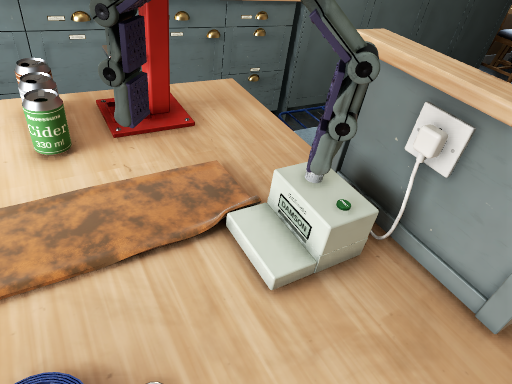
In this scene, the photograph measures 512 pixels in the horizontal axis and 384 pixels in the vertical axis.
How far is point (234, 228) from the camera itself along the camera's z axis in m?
0.602

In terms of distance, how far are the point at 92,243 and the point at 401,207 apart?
0.484m

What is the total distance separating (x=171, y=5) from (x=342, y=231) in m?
1.907

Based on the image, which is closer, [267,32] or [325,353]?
[325,353]

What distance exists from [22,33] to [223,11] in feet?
3.448

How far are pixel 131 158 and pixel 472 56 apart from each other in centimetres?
405.3

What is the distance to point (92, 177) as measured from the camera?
68.8 cm

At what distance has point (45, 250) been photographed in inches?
21.03

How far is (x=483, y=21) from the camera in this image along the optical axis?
347.4 cm

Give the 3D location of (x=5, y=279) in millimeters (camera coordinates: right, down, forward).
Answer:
(-329, 115, 488)

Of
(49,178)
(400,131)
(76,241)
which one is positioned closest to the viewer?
(76,241)

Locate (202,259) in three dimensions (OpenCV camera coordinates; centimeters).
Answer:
(-8.2, 10.4, 57.1)

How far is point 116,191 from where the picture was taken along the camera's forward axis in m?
0.653

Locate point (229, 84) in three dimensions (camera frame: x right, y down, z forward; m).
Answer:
(-0.079, -0.319, 1.102)

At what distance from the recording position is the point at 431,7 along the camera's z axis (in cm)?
300.7

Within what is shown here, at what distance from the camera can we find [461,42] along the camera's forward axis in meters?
3.497

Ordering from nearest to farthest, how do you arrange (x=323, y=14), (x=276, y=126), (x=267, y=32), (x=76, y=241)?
1. (x=323, y=14)
2. (x=76, y=241)
3. (x=276, y=126)
4. (x=267, y=32)

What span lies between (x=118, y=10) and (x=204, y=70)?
2278 mm

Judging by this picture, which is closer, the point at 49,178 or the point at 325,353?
the point at 325,353

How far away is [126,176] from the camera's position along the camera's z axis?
2.308ft

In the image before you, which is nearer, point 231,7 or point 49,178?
point 49,178

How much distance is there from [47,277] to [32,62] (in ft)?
1.697

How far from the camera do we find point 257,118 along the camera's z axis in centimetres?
95.7
